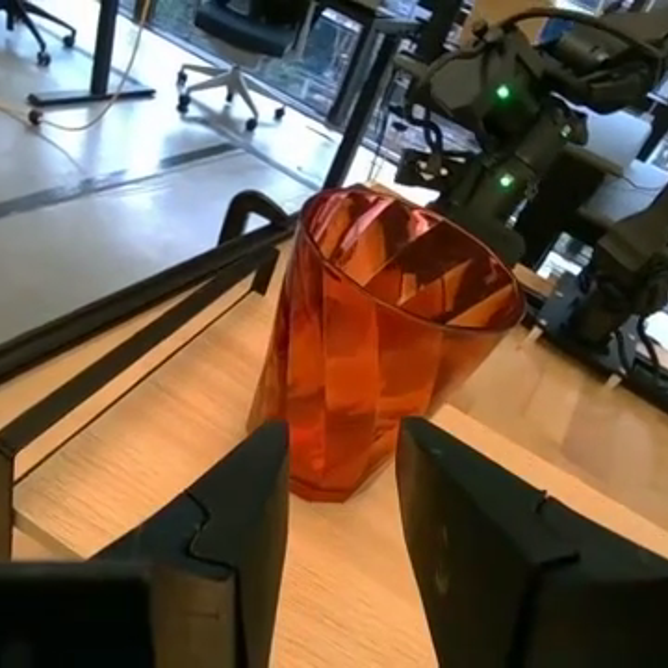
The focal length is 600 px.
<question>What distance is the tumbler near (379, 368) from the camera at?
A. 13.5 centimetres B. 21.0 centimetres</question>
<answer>B. 21.0 centimetres</answer>
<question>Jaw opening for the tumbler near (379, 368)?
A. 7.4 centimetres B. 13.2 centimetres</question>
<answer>A. 7.4 centimetres</answer>
